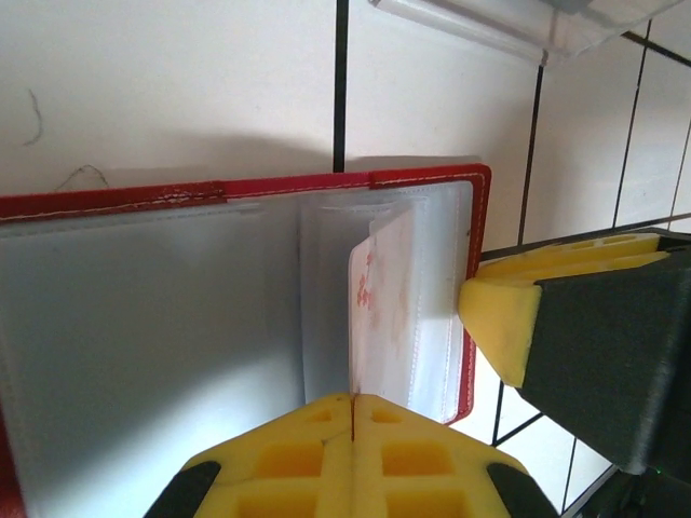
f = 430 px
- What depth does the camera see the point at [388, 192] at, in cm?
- 12.9 centimeters.
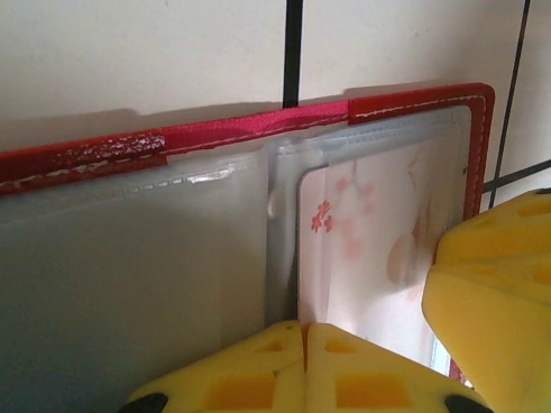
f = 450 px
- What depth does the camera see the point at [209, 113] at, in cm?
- 7.3 centimeters.
